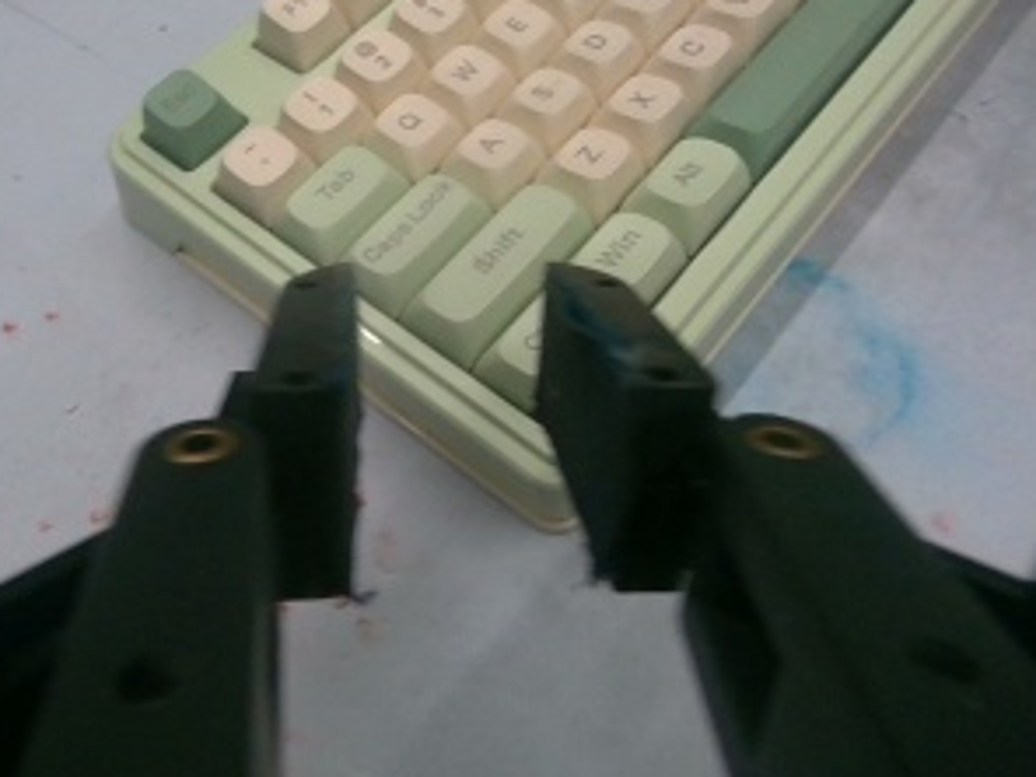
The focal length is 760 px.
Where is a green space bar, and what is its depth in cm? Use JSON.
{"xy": [820, 47], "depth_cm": 16.3}
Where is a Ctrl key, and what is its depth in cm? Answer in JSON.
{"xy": [190, 120], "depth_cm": 17.2}
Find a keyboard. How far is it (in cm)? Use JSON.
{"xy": [463, 120], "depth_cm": 17.0}
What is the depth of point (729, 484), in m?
0.07
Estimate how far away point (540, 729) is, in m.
0.13
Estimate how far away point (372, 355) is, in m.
0.15
